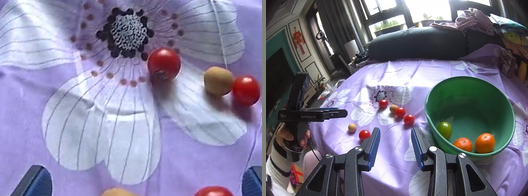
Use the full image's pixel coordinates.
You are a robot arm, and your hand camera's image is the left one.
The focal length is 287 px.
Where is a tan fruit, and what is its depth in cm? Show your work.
Location: (218, 81)
Edge pixels: (212, 96), (221, 67)
Apparent size = √((221 - 212)² + (96 - 67)²) = 30 px
Physical size ≈ 2.6 cm
Depth = focal length · physical size / apparent size = 287 · 2.6 / 30 = 24.9 cm
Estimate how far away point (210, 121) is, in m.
0.232
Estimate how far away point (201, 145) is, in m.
0.219
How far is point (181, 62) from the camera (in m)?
0.260
